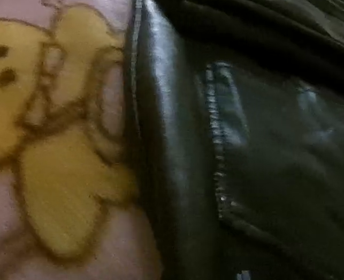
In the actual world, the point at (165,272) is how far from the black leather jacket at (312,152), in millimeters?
118 mm
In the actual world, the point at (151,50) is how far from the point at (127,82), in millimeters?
23 mm
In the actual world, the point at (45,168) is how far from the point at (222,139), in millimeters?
87 mm
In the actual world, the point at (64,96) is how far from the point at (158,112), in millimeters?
55 mm
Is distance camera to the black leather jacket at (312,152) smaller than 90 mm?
No
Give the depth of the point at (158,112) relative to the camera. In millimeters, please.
153 mm
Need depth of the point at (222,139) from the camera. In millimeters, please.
166 mm
